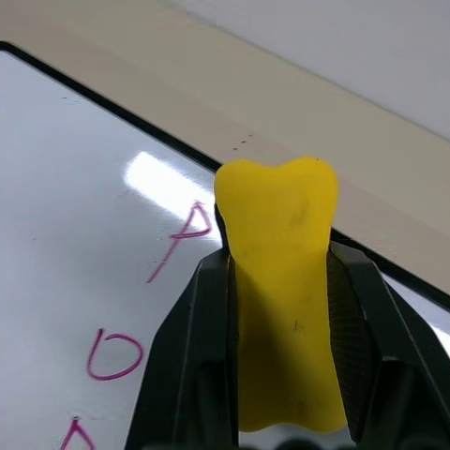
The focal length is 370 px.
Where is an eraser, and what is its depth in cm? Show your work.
Position in the image: (279, 281)
Opposite edges: (275, 166), (284, 423)
Span in the image = sqrt((284 - 275)**2 + (423 - 166)**2) = 257 px
True span ~ 6.3 cm
Distance = focal length * true span / span in the image = 370 * 6.3 / 257 = 9.1 cm
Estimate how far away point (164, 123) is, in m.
0.152
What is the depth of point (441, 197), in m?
0.135
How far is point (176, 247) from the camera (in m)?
0.139
